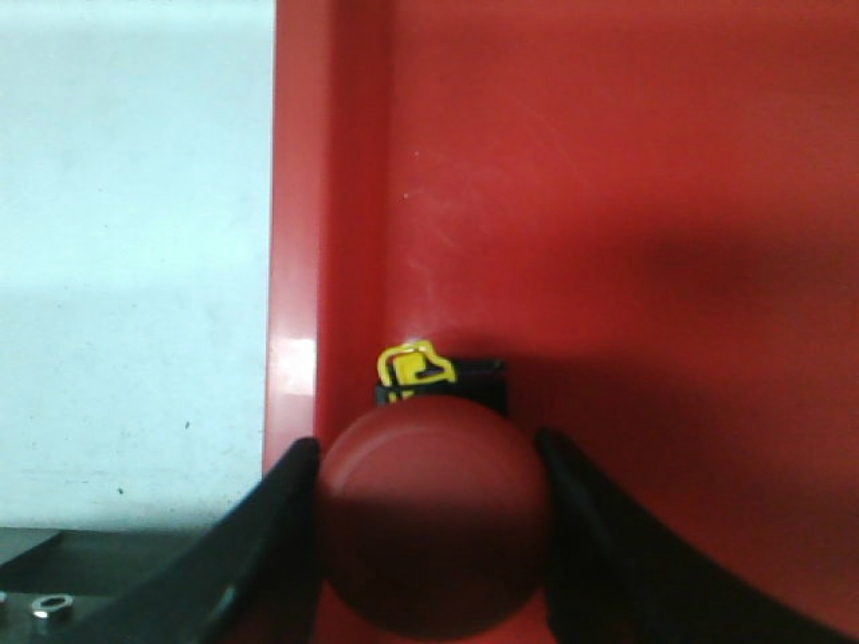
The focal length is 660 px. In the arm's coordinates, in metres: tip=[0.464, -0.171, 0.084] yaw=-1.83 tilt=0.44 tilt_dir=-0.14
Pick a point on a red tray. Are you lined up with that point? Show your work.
Red tray: at (597, 193)
Going straight down, the gripper lands at: (442, 487)
Error right in the picture ≈ 0.040 m
Error up in the picture ≈ 0.065 m
Picture right, in the arm's axes = (cos(yaw), sin(yaw)) = (cos(-1.83), sin(-1.83)) = (-0.256, -0.967)
Picture up, in the arm's axes = (-sin(yaw), cos(yaw)) = (0.967, -0.256)
Move = error right × picture right + error up × picture up = 0.040 × (-0.256, -0.967) + 0.065 × (0.967, -0.256) = (0.053, -0.055) m
New position = tip + move = (0.464, -0.171) + (0.053, -0.055) = (0.517, -0.226) m
Distance to move = √(0.053² + (-0.055)²) = 0.076 m
Lined up (within 0.02 m)? 0.076 ≥ 0.02, so no
